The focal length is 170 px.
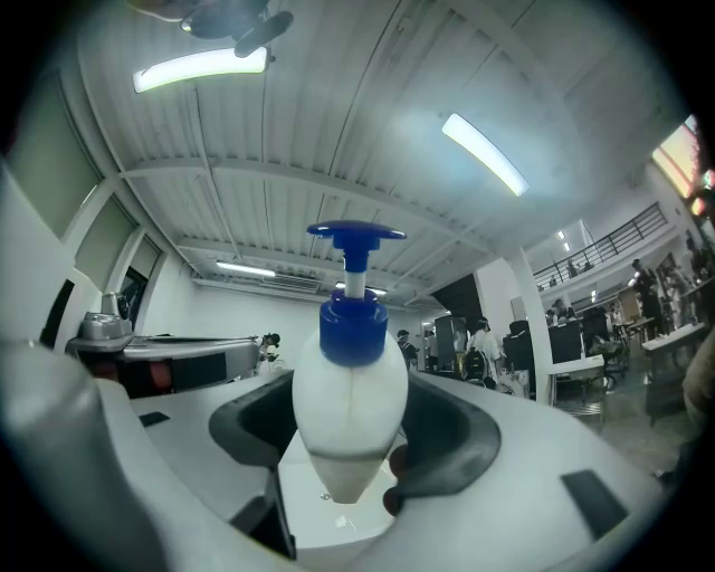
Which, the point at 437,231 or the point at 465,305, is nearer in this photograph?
the point at 437,231

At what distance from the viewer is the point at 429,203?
1907mm

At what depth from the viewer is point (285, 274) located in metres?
3.658

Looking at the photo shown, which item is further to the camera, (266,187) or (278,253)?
(278,253)

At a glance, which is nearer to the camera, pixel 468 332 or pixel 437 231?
pixel 437 231

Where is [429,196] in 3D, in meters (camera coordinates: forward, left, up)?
(1.791, -0.909, 1.121)

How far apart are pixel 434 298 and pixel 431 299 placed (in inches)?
2.93

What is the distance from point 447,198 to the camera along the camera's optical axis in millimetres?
1787

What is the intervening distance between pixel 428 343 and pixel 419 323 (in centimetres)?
72.2

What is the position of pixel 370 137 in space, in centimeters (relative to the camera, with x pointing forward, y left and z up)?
(122.4, -14.3, 136.9)

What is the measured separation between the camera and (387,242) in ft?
8.872

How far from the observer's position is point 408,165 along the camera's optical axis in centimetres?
146.6

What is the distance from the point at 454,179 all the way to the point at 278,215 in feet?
7.461

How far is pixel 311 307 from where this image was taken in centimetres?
434.6

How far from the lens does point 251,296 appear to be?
12.783ft

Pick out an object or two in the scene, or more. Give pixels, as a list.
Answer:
- bottle [350,391]

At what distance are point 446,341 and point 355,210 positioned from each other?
127.75 inches

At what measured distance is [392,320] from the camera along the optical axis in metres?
5.049
